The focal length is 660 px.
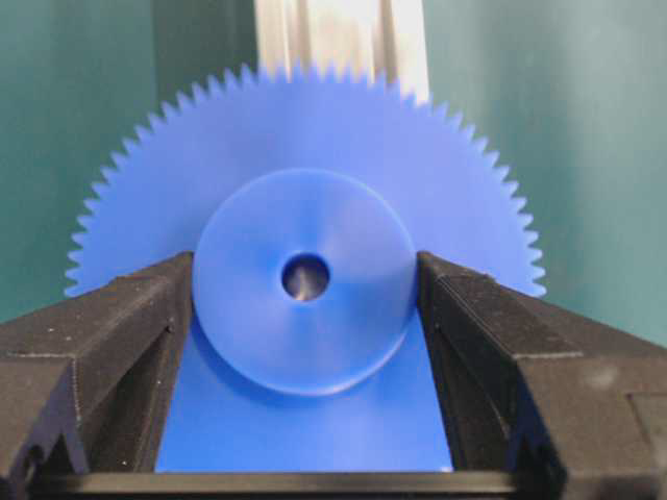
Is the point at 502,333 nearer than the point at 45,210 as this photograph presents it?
Yes

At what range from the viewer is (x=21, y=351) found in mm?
94

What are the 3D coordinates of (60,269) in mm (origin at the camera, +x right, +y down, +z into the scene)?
(-91, 8, 231)

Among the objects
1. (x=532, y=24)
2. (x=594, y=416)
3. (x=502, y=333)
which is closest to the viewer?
(x=594, y=416)

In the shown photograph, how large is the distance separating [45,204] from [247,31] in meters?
0.091

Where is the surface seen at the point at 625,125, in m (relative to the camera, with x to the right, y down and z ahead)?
(0.095, -0.037, 0.205)

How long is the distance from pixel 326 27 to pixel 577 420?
0.156m

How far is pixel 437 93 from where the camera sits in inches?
8.24

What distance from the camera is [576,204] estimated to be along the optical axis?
21.1 centimetres

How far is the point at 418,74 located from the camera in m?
0.201

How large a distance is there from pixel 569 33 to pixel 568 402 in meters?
0.155

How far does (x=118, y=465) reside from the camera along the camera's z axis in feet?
0.398

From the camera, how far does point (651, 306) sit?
0.215 metres

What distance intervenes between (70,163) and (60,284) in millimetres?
43

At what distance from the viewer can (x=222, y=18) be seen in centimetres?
21.4

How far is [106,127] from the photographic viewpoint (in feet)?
0.729

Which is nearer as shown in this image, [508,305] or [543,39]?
[508,305]

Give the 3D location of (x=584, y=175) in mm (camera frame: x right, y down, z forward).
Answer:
(83, -22, 209)

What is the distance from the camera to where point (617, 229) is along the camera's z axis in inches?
8.31

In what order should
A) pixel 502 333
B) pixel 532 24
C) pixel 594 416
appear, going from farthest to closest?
1. pixel 532 24
2. pixel 502 333
3. pixel 594 416

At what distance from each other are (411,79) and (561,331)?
11.5 centimetres

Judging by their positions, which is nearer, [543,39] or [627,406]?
[627,406]

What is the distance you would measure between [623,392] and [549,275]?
0.137 meters
